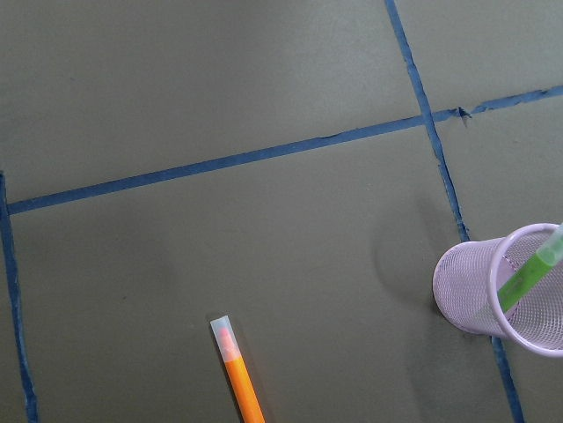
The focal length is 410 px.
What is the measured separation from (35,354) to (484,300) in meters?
0.36

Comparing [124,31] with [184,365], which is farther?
[124,31]

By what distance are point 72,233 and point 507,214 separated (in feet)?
1.31

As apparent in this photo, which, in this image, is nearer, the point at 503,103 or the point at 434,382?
the point at 434,382

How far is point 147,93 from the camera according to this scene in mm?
386

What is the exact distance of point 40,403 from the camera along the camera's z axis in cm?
33.5

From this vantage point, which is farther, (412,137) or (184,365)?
(412,137)

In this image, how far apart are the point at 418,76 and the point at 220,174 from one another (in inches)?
8.65

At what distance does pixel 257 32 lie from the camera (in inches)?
15.90

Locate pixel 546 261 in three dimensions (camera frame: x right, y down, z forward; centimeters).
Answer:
(18.8, 3.4, 28.9)

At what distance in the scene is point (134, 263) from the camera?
1.178ft

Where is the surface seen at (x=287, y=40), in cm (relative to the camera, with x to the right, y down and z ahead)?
(0.5, -17.2, 40.5)

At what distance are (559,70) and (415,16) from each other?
0.16 m

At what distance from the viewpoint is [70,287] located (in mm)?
352

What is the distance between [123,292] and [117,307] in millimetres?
14

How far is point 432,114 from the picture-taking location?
402 mm

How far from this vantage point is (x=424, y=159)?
15.50 inches

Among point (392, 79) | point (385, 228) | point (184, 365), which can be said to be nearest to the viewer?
point (184, 365)

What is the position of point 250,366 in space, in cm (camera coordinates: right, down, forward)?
(-2.7, 13.0, 35.1)

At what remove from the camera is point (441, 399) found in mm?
357

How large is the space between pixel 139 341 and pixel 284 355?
125mm

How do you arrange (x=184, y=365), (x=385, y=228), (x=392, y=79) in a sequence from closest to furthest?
(x=184, y=365), (x=385, y=228), (x=392, y=79)

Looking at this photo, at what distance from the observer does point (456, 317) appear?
0.35 m
